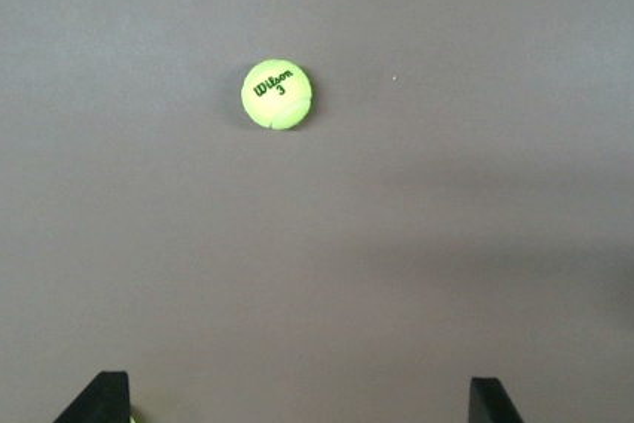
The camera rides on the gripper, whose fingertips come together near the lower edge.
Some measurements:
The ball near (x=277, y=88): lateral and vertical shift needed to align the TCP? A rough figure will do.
Left by 46 mm; up by 125 mm
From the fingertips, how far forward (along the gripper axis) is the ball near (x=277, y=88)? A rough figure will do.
Approximately 397 mm
